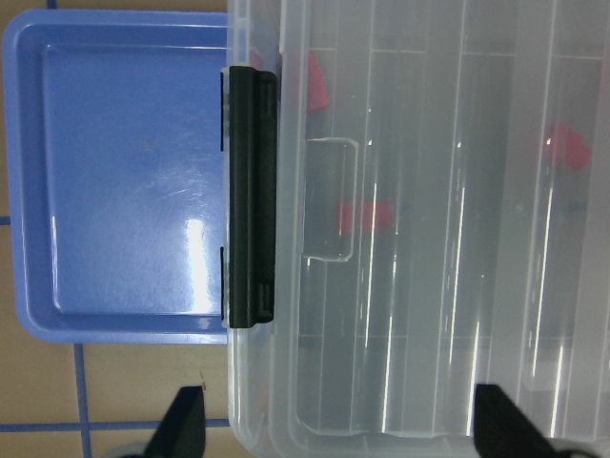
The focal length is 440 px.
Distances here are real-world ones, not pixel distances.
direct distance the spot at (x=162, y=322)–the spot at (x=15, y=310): 14.7cm
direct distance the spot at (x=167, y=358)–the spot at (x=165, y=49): 33.2cm
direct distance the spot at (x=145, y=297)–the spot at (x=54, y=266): 10.1cm
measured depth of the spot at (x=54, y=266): 47.5cm
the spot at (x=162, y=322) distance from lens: 47.6cm
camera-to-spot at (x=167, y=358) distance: 49.1cm
